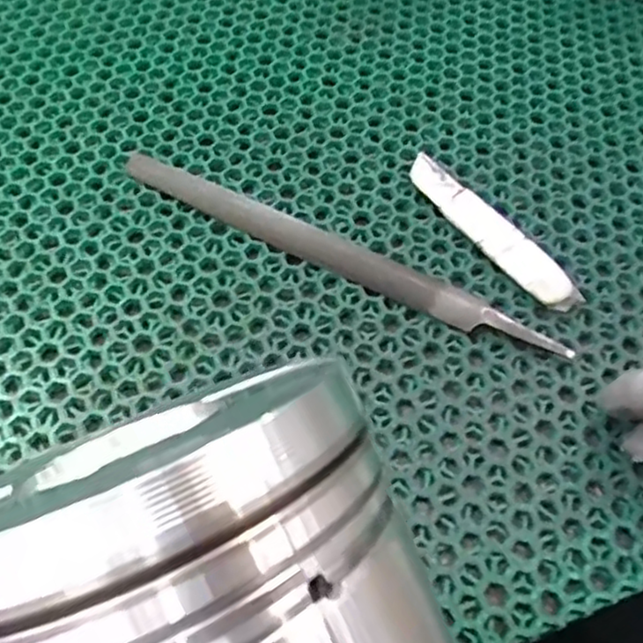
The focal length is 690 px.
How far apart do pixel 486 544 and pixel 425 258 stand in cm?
14.1

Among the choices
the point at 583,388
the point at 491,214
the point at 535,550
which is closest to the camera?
the point at 535,550

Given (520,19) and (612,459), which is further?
(520,19)

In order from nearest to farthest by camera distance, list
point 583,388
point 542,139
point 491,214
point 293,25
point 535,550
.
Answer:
point 535,550, point 583,388, point 491,214, point 542,139, point 293,25

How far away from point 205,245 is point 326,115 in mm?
111

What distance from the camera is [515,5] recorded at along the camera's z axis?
0.45 m

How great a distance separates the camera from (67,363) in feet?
1.03

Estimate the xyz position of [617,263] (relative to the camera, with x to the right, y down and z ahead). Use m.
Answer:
(0.150, -0.029, 0.348)

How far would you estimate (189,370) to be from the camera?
12.37 inches

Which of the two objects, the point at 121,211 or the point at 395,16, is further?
the point at 395,16

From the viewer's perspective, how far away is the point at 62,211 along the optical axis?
35.7cm

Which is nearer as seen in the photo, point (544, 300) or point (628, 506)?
point (628, 506)

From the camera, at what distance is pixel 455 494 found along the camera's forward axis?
29.0cm

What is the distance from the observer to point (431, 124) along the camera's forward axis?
392mm

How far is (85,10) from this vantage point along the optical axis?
1.427 ft

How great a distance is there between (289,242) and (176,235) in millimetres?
58

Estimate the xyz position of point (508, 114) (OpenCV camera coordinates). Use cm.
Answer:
(10.8, -12.0, 39.8)

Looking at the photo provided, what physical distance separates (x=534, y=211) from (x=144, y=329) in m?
0.21

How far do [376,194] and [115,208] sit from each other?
0.451 ft

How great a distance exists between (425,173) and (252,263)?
4.18 inches

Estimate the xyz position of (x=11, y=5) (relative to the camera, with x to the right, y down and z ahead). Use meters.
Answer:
(-0.197, -0.201, 0.436)

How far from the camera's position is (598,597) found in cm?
27.0

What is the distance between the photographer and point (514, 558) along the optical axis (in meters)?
0.28
